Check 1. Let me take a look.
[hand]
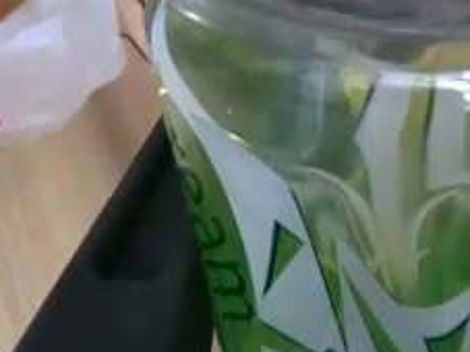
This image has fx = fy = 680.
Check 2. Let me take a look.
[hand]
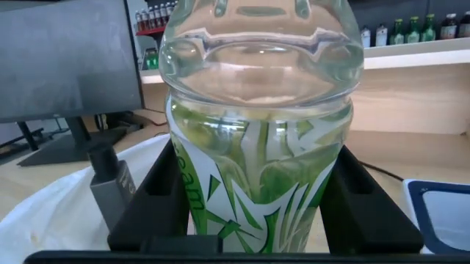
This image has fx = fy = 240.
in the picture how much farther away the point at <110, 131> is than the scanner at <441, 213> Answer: 53.1 cm
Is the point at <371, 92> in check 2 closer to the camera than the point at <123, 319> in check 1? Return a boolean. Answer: false
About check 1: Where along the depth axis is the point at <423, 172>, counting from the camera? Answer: 7.0 cm
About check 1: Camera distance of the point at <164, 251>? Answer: 9.0 cm
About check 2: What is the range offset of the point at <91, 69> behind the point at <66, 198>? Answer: 26.1 cm
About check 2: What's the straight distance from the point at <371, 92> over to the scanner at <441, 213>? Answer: 31.3 cm
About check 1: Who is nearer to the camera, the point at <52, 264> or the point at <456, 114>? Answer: the point at <456, 114>
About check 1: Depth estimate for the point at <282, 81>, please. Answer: 7.2 cm
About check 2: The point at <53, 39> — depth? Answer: 58.8 cm
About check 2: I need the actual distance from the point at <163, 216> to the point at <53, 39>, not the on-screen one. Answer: 71.7 cm
